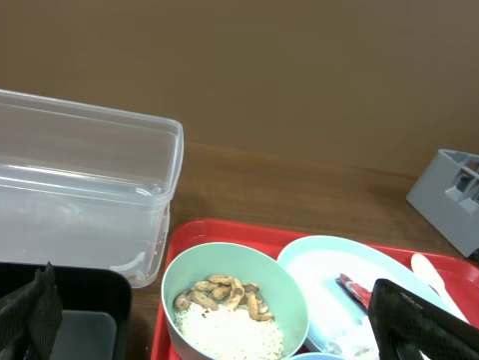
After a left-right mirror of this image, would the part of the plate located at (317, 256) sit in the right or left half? left
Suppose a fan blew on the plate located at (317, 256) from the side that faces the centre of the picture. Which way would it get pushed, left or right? right
